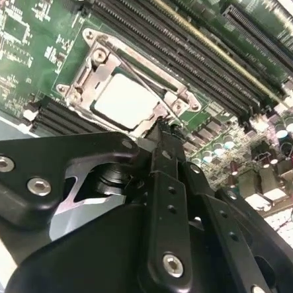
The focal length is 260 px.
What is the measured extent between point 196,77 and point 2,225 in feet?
0.513

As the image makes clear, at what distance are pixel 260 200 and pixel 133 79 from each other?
0.510 feet

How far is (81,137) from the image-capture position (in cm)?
9.9

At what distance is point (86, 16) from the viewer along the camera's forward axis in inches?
6.15

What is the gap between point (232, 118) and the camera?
0.689 ft

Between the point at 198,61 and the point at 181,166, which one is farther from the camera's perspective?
the point at 198,61

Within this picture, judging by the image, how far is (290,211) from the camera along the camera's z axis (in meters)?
0.223

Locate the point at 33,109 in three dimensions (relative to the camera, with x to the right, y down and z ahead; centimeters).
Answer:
(-9.1, -3.0, 21.3)

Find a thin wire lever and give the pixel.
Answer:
(147, 86)

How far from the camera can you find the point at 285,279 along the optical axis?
0.083 metres

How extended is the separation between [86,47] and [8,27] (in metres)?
0.057

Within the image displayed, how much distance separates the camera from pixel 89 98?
0.209 meters

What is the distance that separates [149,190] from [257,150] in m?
0.165

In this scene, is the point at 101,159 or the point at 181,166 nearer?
the point at 101,159

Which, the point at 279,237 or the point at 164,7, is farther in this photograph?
the point at 164,7

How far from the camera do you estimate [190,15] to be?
0.159 m

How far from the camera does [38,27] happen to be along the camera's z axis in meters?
0.179

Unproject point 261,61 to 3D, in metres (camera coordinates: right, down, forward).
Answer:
(0.076, -0.056, 0.173)
